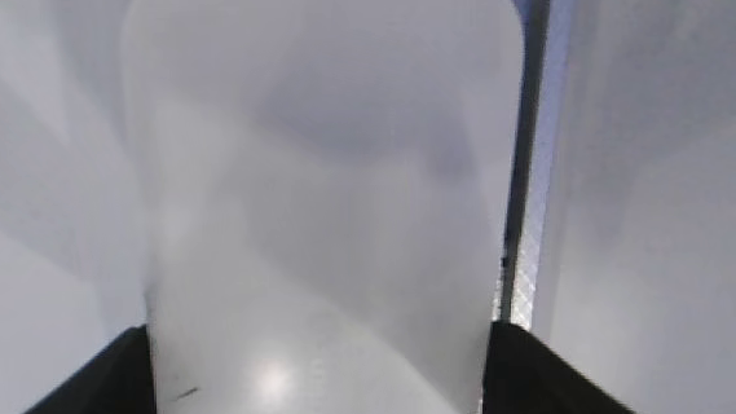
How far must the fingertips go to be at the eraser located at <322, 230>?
I'd put it at 3.2 cm.
